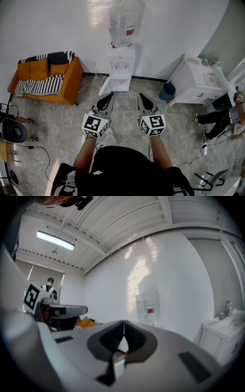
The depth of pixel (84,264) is 2.21 m.
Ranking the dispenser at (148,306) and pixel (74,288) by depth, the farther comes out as pixel (74,288).
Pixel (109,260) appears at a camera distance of 1.73 m.
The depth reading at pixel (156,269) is 0.88 m.
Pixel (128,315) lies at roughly 1.04 m from the camera.
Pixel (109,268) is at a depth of 1.65 m.
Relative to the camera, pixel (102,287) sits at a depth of 1.67 m.
